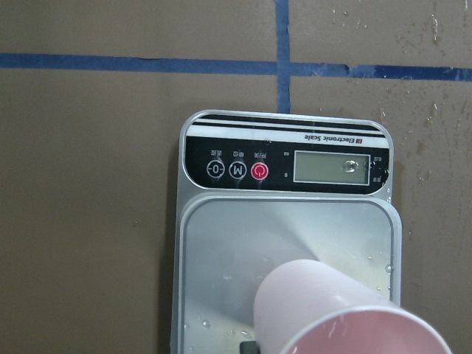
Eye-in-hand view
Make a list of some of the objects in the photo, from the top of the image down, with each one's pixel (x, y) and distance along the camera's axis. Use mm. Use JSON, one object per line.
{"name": "blue tape", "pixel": [7, 60], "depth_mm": 225}
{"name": "blue tape", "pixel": [283, 65], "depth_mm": 250}
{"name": "blue tape", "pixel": [375, 71], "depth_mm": 260}
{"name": "silver electronic scale", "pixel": [258, 193], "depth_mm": 221}

